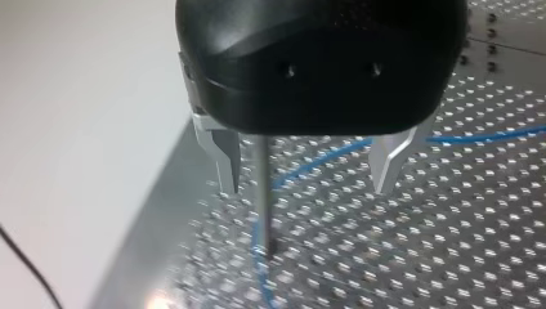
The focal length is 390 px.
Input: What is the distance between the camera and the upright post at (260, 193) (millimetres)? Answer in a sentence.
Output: The upright post at (260, 193) lies at roughly 237 millimetres from the camera.
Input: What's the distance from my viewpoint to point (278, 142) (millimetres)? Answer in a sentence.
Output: Point (278, 142) has a depth from the camera of 371 millimetres.
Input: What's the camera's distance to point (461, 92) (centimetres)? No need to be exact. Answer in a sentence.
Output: In camera coordinates, point (461, 92) has a depth of 41 centimetres.
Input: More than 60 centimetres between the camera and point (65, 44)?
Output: Nope
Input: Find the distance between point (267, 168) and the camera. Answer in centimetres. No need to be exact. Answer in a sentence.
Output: The estimated depth of point (267, 168) from the camera is 21 centimetres.
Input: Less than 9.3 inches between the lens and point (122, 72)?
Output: Nope
